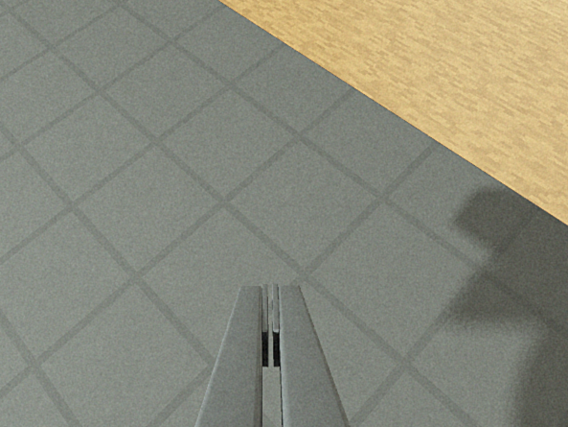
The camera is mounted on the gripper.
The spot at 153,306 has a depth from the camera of 0.18 m.
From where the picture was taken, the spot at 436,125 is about 1.34 m away.
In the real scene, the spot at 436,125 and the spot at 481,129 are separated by 0.12 m, point to point.
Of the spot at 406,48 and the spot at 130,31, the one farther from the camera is the spot at 406,48.
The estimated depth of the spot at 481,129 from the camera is 1.32 m.
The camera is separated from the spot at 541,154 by 1.28 m.
